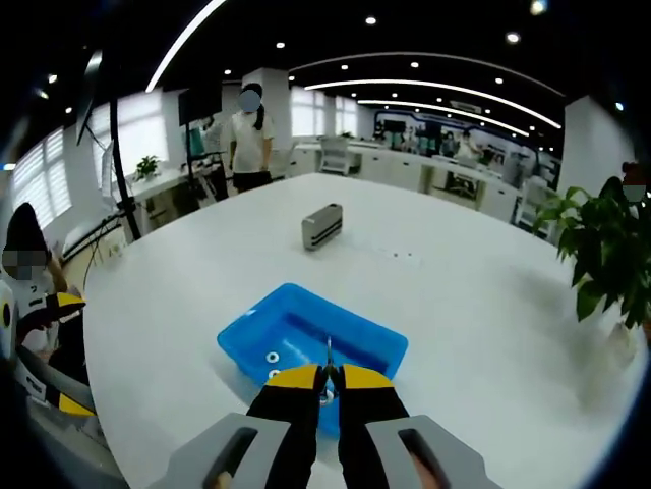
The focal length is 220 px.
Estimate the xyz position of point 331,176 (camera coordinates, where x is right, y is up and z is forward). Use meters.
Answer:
(0.016, 0.425, 1.034)

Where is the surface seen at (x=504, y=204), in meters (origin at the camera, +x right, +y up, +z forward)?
(1.900, 0.610, 1.693)

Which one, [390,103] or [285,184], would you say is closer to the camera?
[285,184]

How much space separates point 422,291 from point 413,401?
0.635 feet

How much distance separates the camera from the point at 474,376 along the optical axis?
0.198 metres

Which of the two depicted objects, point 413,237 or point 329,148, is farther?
point 329,148

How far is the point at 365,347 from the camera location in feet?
0.766

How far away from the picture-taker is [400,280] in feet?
1.188

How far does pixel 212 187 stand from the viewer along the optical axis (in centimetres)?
199.2

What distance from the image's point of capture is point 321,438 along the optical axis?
157 mm

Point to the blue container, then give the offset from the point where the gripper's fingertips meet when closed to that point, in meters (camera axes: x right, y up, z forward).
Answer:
(351, 337), offset (0.023, -0.028, 0.115)

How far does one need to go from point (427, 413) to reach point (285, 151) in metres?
3.917

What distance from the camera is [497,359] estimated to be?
0.693 feet

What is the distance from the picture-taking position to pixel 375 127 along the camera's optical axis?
17.309ft

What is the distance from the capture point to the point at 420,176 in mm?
2237

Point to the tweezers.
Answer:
(328, 355)

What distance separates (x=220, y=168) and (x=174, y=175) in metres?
0.529

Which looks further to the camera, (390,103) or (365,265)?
(390,103)

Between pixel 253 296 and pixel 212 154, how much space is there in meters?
1.704
